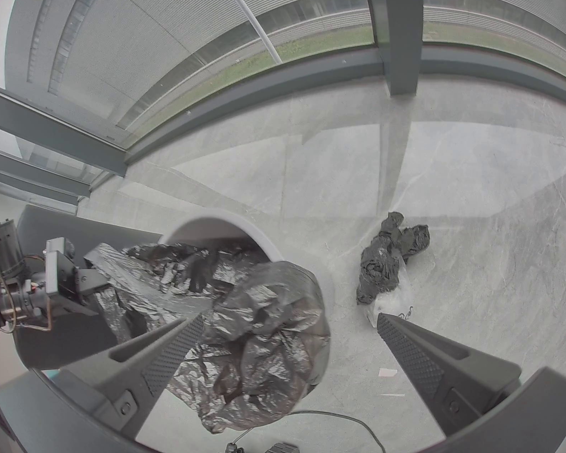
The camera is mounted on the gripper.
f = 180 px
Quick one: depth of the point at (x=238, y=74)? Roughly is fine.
Approximately 19 in
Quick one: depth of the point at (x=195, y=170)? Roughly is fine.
Approximately 24 in
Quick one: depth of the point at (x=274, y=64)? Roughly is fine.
Approximately 18 in
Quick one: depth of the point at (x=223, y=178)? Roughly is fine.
Approximately 21 in
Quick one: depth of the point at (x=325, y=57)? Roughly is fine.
Approximately 16 in
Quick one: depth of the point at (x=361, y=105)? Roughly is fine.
Approximately 15 in
